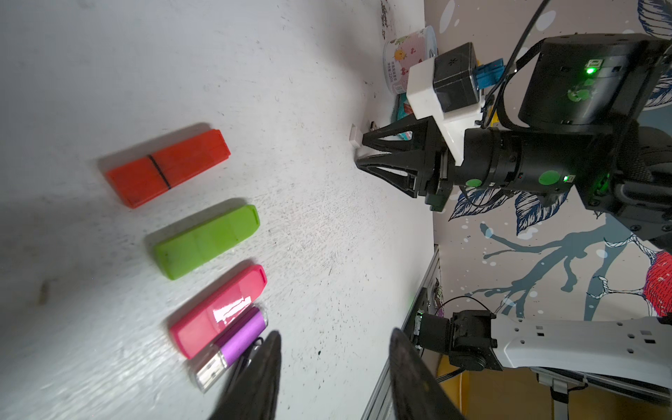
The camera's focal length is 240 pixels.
How should the matt green drive at (207, 242) be displaced, using the camera's left/right, up/down and forward/back directions, so that it sits where the glossy pink drive at (220, 311) is? Report lengths in cm. Positive means right and down and forward.
[0.4, 3.8, 0.7]
The matt green drive at (207, 242) won't move. To reach it, does the boxy orange drive at (168, 168) go up or down in the image?
down
Can you confirm whether the matt green drive at (207, 242) is wider than 3 cm? Return a boolean.
False
To land on the purple drive at (242, 333), should the matt green drive at (207, 242) move up or down on screen?
down
Horizontal centring check: should the boxy orange drive at (168, 168) move left or right, with the camera held still?
right
